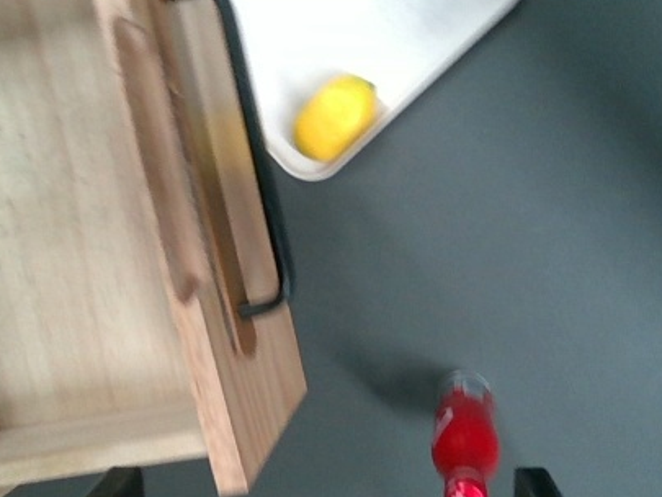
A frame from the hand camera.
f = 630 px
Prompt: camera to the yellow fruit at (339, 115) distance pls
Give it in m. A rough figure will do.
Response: Close to 0.52m.

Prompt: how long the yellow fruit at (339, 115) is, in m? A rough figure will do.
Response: It's about 0.08m long.

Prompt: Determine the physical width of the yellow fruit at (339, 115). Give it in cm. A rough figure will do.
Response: 5cm, roughly.

